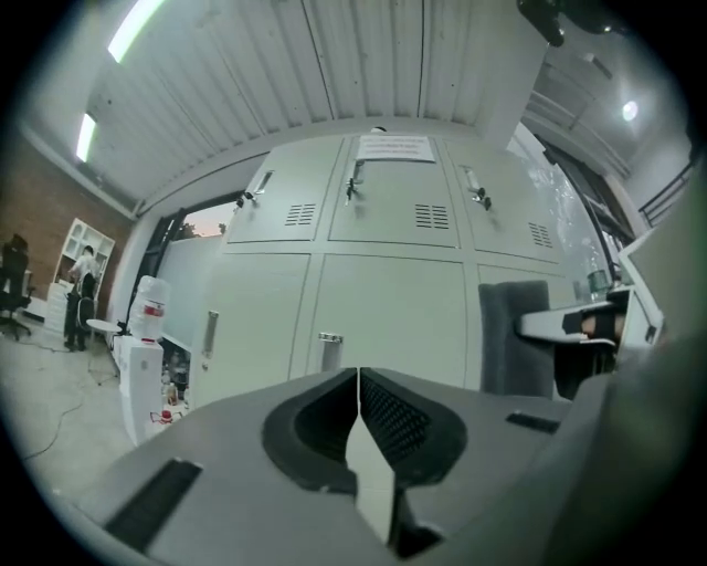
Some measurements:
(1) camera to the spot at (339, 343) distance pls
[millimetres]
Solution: 264
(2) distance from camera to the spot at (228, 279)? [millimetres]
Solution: 338
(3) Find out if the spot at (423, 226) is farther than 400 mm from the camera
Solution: No
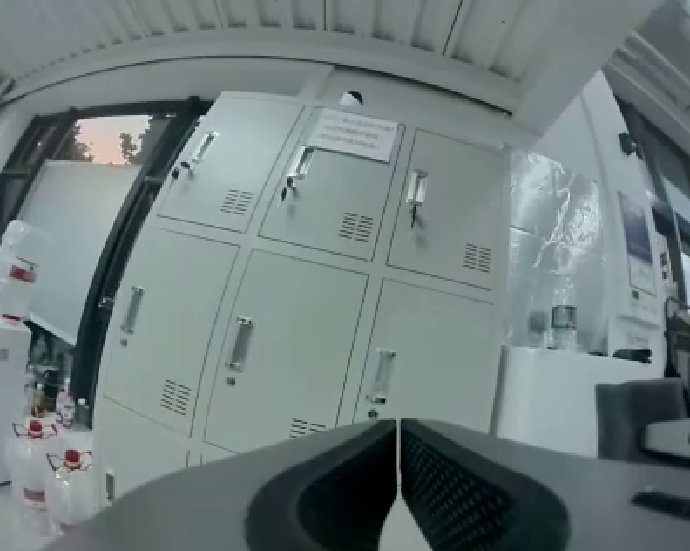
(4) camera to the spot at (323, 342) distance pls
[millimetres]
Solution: 519
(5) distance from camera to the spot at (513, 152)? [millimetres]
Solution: 724
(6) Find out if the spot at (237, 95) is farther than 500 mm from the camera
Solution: Yes
